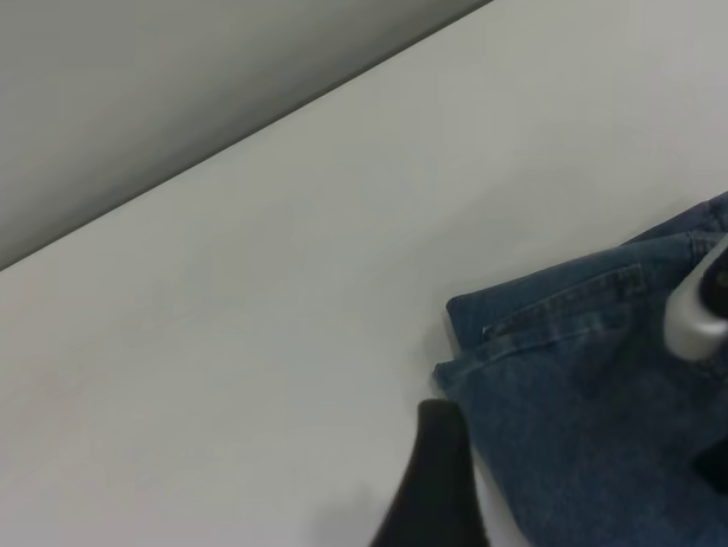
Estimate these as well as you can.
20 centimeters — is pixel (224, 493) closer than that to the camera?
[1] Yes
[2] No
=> 2
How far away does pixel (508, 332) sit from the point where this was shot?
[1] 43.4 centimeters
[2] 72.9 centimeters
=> 1
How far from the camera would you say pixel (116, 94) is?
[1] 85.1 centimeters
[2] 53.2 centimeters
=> 2
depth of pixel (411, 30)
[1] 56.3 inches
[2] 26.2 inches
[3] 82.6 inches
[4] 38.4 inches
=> 2
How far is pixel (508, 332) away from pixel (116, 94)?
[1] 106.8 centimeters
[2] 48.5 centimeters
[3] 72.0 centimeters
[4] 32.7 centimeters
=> 4
